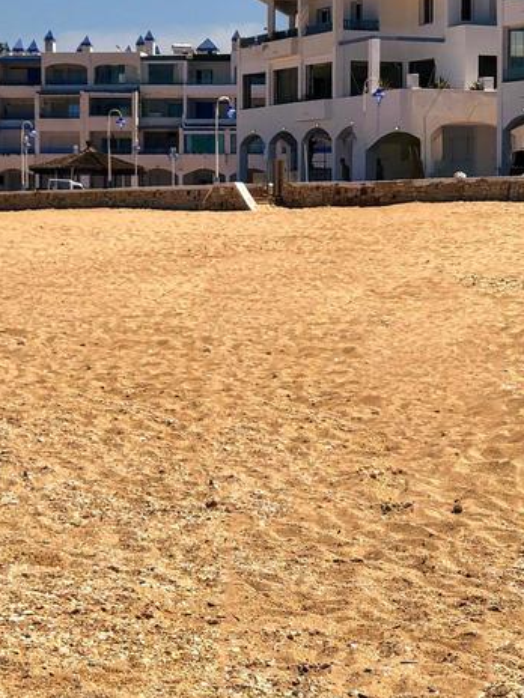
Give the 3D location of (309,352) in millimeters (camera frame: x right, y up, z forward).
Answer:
(552, -44, 17251)

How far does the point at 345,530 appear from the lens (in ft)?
36.6

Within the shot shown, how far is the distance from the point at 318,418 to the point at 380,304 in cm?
599

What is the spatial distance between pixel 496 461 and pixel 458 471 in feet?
1.38

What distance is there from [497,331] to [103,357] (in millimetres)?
4653

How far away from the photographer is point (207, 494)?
474 inches

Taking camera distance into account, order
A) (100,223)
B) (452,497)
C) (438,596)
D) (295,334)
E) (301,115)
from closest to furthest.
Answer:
(438,596) < (452,497) < (295,334) < (100,223) < (301,115)

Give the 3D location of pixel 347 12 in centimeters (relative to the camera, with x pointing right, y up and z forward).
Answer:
(404, 1601, 7038)

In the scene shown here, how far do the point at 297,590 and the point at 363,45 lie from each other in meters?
60.3

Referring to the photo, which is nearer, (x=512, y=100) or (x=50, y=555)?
(x=50, y=555)

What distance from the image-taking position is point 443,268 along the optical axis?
23.2 m

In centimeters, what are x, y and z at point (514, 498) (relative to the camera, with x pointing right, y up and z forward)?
(203, -121, 1189)

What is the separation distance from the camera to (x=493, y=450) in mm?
13123

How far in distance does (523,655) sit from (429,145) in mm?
55731

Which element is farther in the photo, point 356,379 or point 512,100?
point 512,100

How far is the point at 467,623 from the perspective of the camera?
9.19m

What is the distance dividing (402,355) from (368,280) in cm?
595

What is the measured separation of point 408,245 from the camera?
27.0 metres

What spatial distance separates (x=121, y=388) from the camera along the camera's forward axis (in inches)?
618

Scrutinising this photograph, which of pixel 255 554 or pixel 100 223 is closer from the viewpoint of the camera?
pixel 255 554

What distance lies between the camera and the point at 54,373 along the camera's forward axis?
16.5 meters

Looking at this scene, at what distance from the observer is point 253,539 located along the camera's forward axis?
1084 cm

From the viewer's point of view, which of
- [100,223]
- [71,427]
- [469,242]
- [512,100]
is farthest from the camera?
[512,100]
